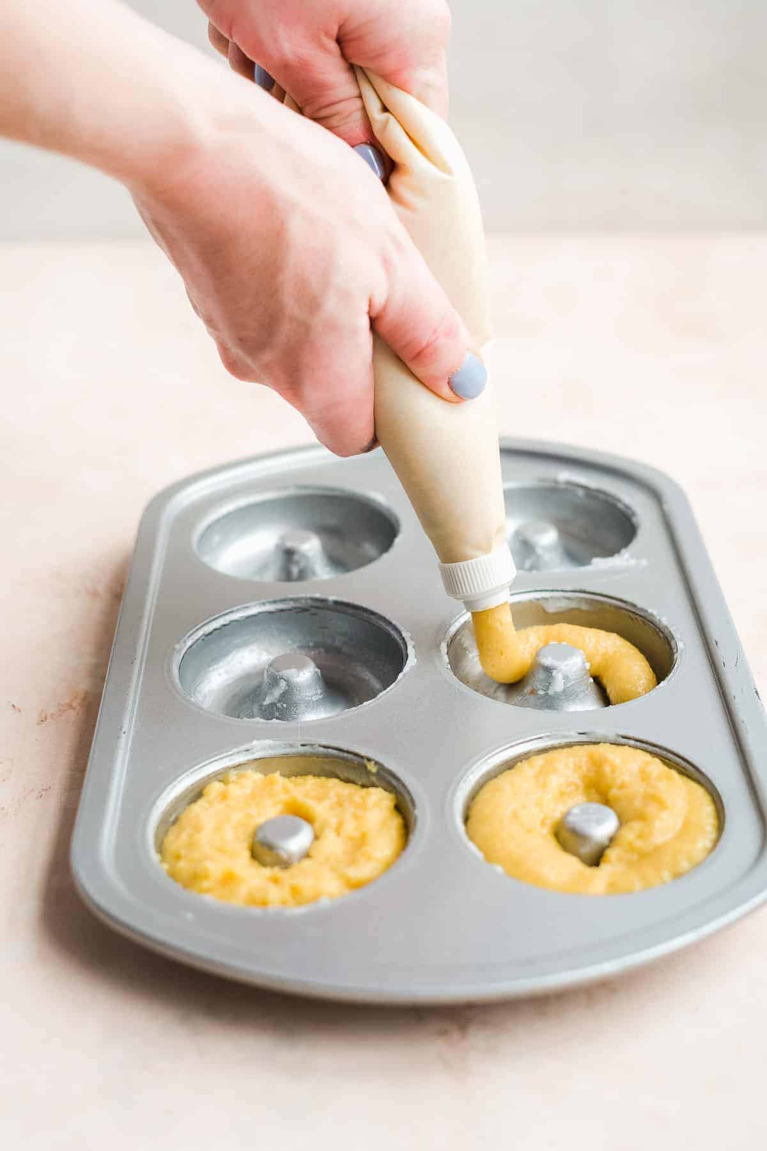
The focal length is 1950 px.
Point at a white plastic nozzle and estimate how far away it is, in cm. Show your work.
Position in the image: (480, 579)
Endpoints: (445, 591), (515, 568)
Span in pixels = √((515 − 445)² + (591 − 568)²) = 74 px
Physical span ≈ 2.5 cm
Depth = focal length × physical span ÷ span in pixels = 1950 × 2.5 ÷ 74 = 65.9 cm
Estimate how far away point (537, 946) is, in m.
0.541
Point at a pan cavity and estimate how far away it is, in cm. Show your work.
Position in the image: (283, 825)
Endpoints: (152, 837), (414, 814)
Span in pixels = √((414 − 152)² + (837 − 814)²) = 263 px
Physical span ≈ 8.1 cm
Depth = focal length × physical span ÷ span in pixels = 1950 × 8.1 ÷ 263 = 60.1 cm
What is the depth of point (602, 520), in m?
0.821
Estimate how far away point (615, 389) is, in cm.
98.2
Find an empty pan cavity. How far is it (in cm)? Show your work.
Position in the image: (291, 660)
Endpoints: (176, 669), (408, 648)
Span in pixels = √((408 − 176)² + (669 − 648)²) = 233 px
Physical span ≈ 8.8 cm
Depth = focal length × physical span ÷ span in pixels = 1950 × 8.8 ÷ 233 = 73.6 cm
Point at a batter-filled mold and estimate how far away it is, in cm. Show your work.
Position in the image: (591, 817)
Endpoints: (460, 811), (722, 820)
Span in pixels = √((722 − 460)² + (820 − 811)²) = 262 px
Physical span ≈ 8.1 cm
Depth = focal length × physical span ÷ span in pixels = 1950 × 8.1 ÷ 262 = 60.3 cm
